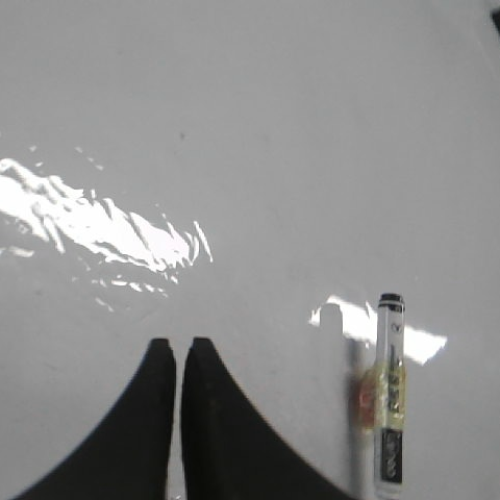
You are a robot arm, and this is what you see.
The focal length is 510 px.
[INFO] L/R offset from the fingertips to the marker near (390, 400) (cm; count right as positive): 12.3
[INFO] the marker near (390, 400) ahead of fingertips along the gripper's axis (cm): 14.8
